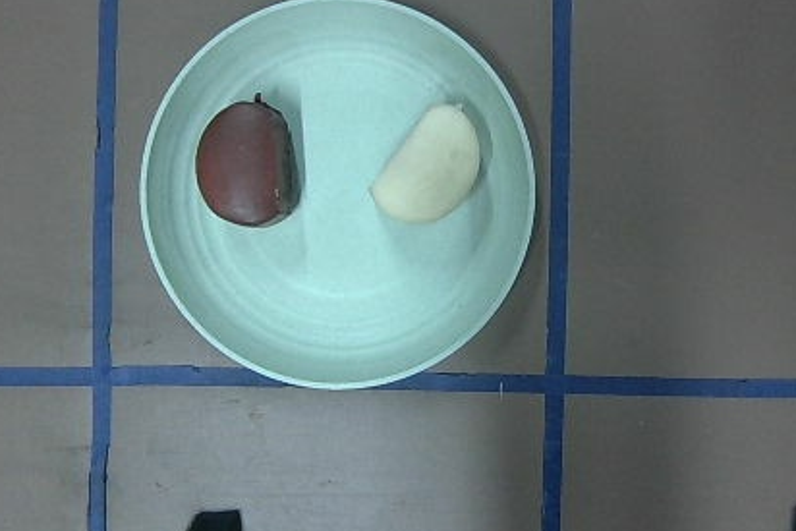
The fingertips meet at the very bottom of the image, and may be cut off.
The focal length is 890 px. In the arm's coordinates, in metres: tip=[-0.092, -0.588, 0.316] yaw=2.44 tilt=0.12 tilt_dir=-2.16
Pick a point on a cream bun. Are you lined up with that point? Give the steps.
Cream bun: pixel (427, 167)
Going straight down, the gripper lands at: (475, 328)
Offset right in the picture ~ -0.023 m
Offset up in the picture ~ 0.081 m
Picture right, in the arm's axes = (cos(yaw), sin(yaw)) = (cos(2.44), sin(2.44)) = (-0.764, 0.645)
Picture up, in the arm's axes = (-sin(yaw), cos(yaw)) = (-0.645, -0.764)
Move = offset right * picture right + offset up * picture up = -0.023 * (-0.764, 0.645) + 0.081 * (-0.645, -0.764) = (-0.035, -0.077) m
Goal = tip + move = (-0.092, -0.588) + (-0.035, -0.077) = (-0.127, -0.665) m
Length of the move = sqrt((-0.035)**2 + (-0.077)**2) = 0.085 m
Lined up (within 0.02 m)? 0.085 >= 0.02, so no
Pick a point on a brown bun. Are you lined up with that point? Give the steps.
Brown bun: pixel (248, 163)
Going straight down, the gripper lands at: (475, 328)
Offset right in the picture ~ -0.110 m
Offset up in the picture ~ 0.084 m
Picture right, in the arm's axes = (cos(yaw), sin(yaw)) = (cos(2.44), sin(2.44)) = (-0.764, 0.645)
Picture up, in the arm's axes = (-sin(yaw), cos(yaw)) = (-0.645, -0.764)
Move = offset right * picture right + offset up * picture up = -0.110 * (-0.764, 0.645) + 0.084 * (-0.645, -0.764) = (0.030, -0.135) m
Goal = tip + move = (-0.092, -0.588) + (0.030, -0.135) = (-0.062, -0.723) m
Length of the move = sqrt(0.030**2 + (-0.135)**2) = 0.138 m
Lined up (within 0.02 m)? 0.138 >= 0.02, so no
